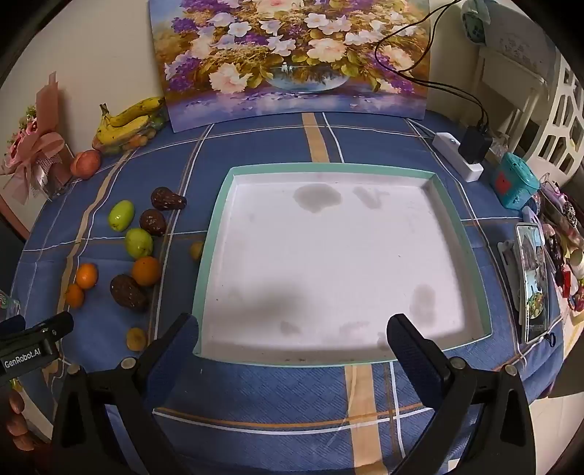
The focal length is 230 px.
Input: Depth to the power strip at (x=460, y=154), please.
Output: 291 mm
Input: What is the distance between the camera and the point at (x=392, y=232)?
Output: 245 mm
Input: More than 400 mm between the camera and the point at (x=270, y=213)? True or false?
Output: False
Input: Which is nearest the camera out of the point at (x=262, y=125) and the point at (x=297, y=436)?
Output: The point at (x=297, y=436)
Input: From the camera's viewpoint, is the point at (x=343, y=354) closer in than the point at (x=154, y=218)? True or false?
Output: True
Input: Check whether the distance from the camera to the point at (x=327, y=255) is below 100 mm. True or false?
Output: False
